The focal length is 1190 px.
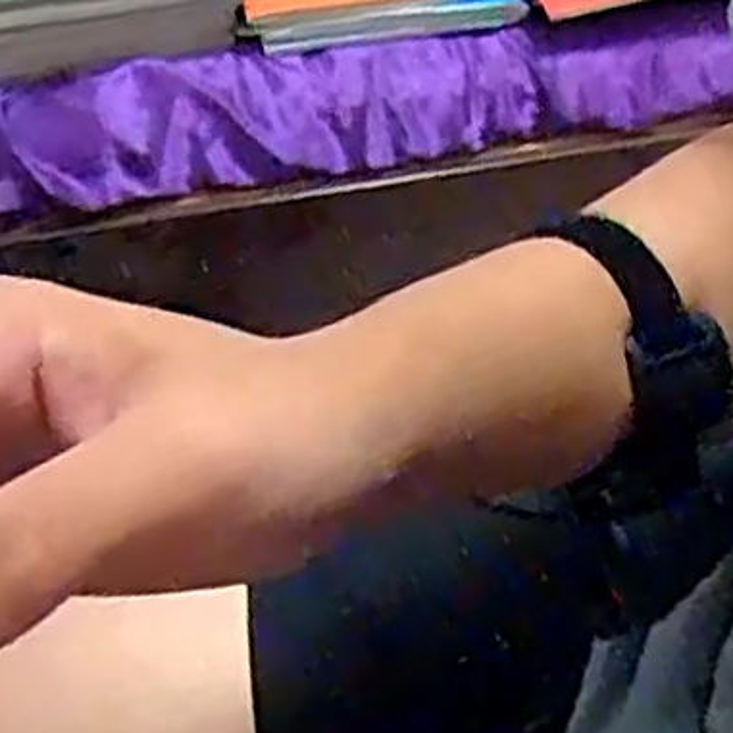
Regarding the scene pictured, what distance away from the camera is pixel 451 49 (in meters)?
0.94

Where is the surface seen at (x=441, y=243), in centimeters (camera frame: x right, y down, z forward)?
(6.2, -10.2, 96.4)

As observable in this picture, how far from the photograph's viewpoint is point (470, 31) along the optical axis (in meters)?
0.94

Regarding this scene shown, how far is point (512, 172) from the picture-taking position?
3.140ft

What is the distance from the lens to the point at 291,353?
262mm

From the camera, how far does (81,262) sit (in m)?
0.88

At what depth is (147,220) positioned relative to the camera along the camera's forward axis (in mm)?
884

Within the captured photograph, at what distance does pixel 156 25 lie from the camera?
34.22 inches

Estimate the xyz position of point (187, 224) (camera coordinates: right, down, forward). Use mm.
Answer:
(-134, -109, 895)

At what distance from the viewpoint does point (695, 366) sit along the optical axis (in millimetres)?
340

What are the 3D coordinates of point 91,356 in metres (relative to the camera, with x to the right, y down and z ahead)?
(-0.054, -0.003, 0.238)

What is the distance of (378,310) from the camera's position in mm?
296
